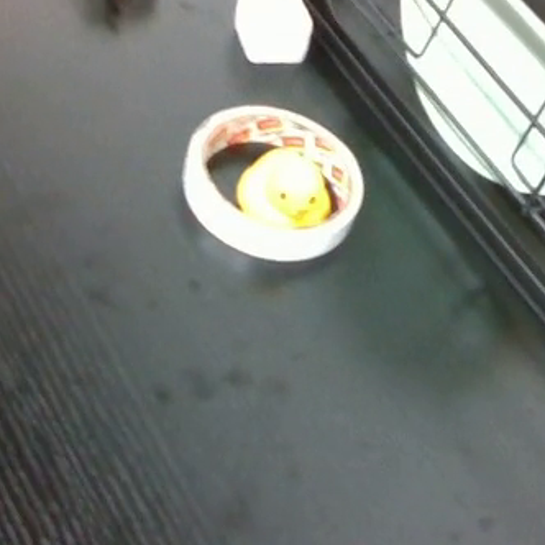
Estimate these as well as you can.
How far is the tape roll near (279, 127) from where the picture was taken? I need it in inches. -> The camera is separated from the tape roll near (279, 127) by 21.6 inches.
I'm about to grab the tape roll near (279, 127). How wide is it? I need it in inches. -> To grasp the tape roll near (279, 127), the gripper must open about 3.7 inches.
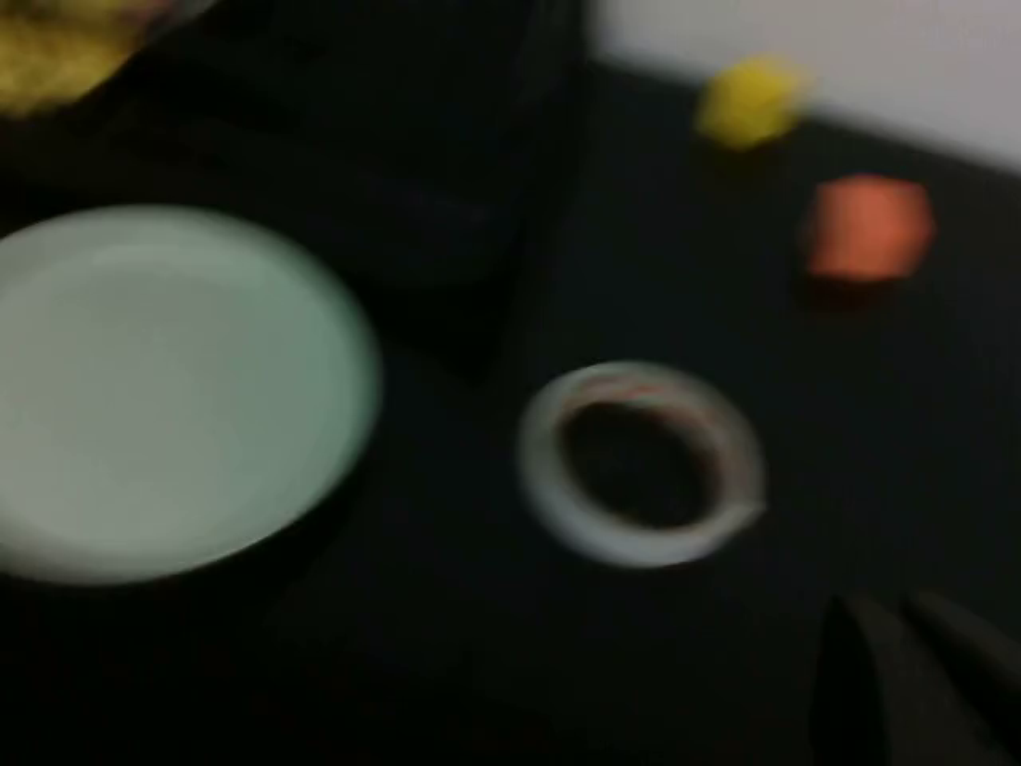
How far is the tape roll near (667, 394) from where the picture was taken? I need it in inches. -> The camera is separated from the tape roll near (667, 394) by 18.5 inches.
